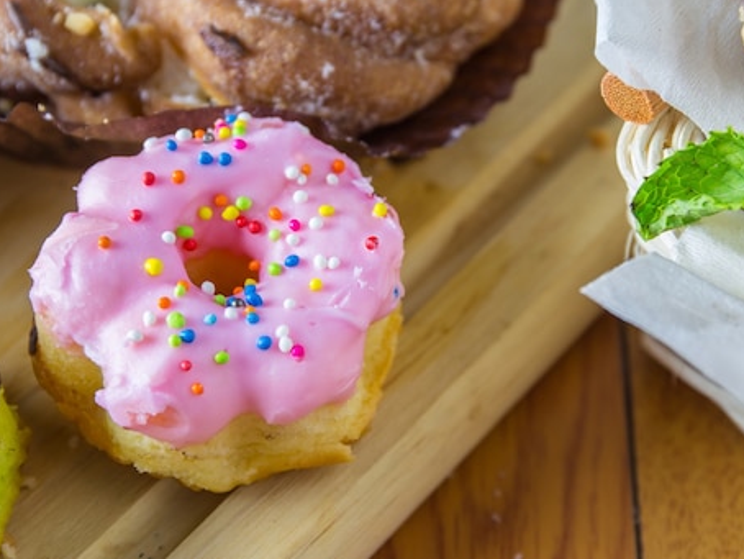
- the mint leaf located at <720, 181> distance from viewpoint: 33.9 cm
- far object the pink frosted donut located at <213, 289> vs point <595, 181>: Point <595, 181>
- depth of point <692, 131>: 36.6 cm
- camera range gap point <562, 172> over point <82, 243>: 8.0 cm
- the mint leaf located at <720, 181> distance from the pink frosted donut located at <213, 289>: 9.9 cm
